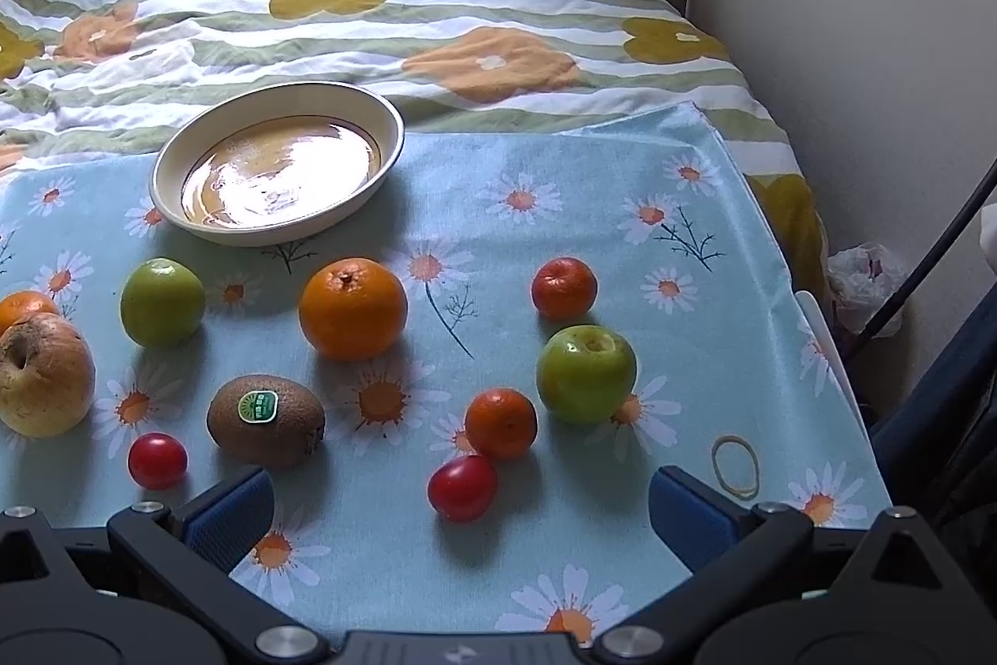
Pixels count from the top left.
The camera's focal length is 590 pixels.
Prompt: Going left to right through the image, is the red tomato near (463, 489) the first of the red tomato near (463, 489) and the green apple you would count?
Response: no

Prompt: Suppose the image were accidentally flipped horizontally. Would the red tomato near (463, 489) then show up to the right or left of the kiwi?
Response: left

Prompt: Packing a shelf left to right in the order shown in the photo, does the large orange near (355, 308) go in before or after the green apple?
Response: after

